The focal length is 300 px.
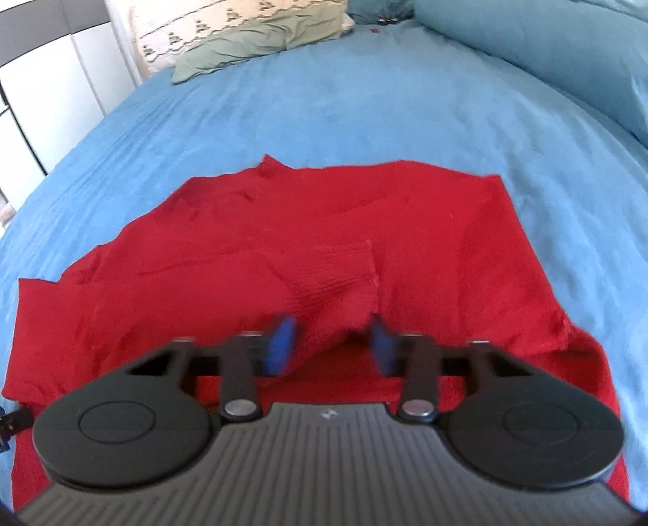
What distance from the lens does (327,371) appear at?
129mm

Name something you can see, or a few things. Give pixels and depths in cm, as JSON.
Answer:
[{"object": "ribbed cuff", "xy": [335, 275], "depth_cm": 14.5}]

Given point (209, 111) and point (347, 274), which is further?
point (209, 111)

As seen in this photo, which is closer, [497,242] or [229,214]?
[497,242]

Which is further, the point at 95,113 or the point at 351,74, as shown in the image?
the point at 95,113

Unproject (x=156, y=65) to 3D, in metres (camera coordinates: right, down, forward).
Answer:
(-0.798, -0.897, 1.005)

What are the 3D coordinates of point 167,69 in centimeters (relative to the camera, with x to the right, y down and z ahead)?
(-74.2, -87.0, 102.7)

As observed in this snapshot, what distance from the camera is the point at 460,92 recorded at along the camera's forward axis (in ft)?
1.07

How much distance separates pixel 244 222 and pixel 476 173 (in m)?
0.17

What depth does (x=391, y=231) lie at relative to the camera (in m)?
0.16

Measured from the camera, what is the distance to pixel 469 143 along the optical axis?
0.23m

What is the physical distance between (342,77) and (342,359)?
1.581ft

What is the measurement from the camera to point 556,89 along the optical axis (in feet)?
0.98

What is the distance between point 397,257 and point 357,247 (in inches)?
0.84

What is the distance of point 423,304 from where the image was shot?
0.438 feet

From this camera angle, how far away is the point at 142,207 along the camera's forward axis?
0.873ft

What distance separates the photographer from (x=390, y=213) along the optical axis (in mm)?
170

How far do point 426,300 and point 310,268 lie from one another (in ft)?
0.19
